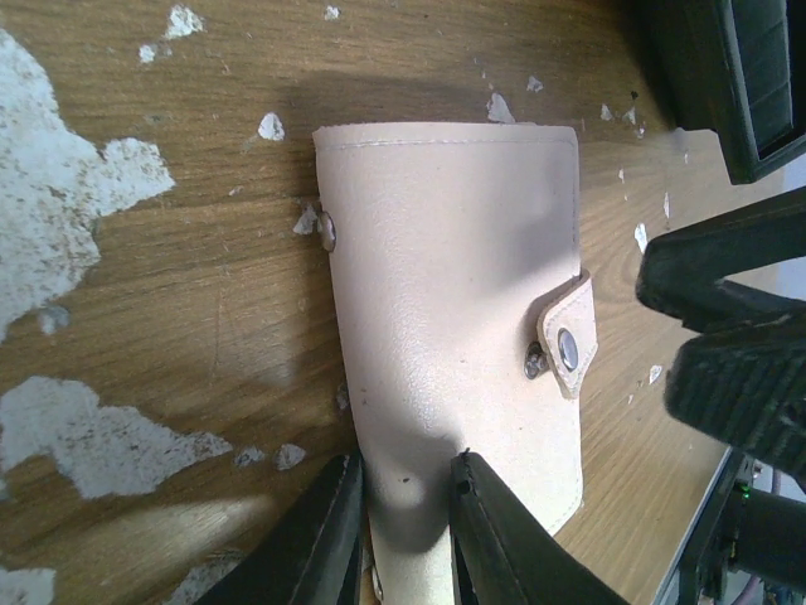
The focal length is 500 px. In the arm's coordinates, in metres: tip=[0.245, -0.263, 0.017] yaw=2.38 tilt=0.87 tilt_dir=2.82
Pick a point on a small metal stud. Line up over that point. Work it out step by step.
Small metal stud: at (569, 356)
Going straight down, the gripper lands at: (405, 485)
Error right in the image: about 0.039 m
Error up in the image: about 0.021 m
Image right, in the arm's axes = (cos(yaw), sin(yaw)) = (cos(2.38), sin(2.38)) = (-0.724, 0.690)
Image up, in the arm's axes = (-sin(yaw), cos(yaw)) = (-0.690, -0.724)
Move = error right * image right + error up * image up = 0.039 * (-0.724, 0.690) + 0.021 * (-0.690, -0.724) = (-0.043, 0.012) m
Goal = tip + move = (0.245, -0.263) + (-0.043, 0.012) = (0.202, -0.251) m
Length of the move = sqrt((-0.043)^2 + 0.012^2) = 0.045 m
Lined up to begin with (within 0.02 m)? 0.045 >= 0.02, so no
